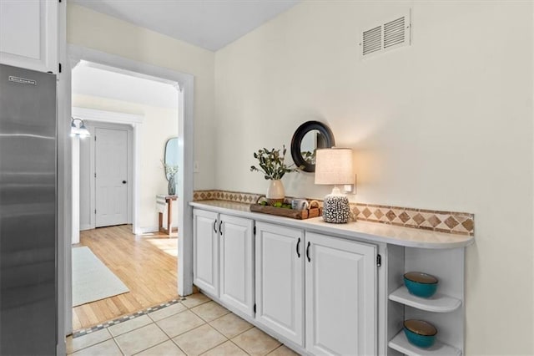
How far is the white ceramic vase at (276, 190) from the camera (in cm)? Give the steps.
Opposite edges: (274, 179), (274, 203)
Actual span ≈ 19.1 cm
Span in pixels = 203 − 179 = 24 px
Focal length ≈ 290 px
Depth = focal length × actual span / span in pixels = 290 × 19.1 / 24 = 230.8 cm
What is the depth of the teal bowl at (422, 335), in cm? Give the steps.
Opposite edges: (403, 330), (437, 330)
Actual span ≈ 18.1 cm
Span in pixels = 437 − 403 = 34 px
Depth = focal length × actual span / span in pixels = 290 × 18.1 / 34 = 154.4 cm
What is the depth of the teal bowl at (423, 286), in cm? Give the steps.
Opposite edges: (403, 281), (438, 281)
Actual span ≈ 18.4 cm
Span in pixels = 438 − 403 = 35 px
Depth = focal length × actual span / span in pixels = 290 × 18.4 / 35 = 152.5 cm
